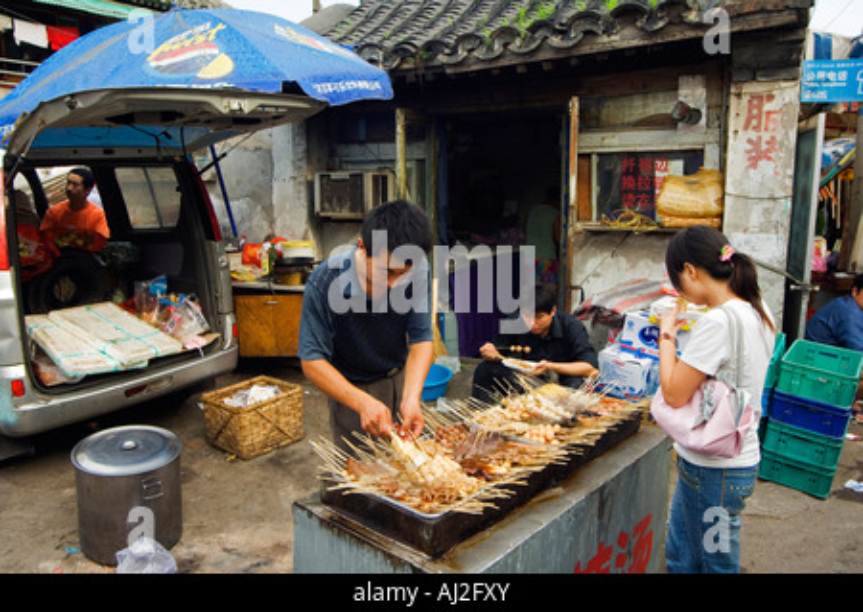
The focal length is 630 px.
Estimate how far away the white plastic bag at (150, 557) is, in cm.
333.2
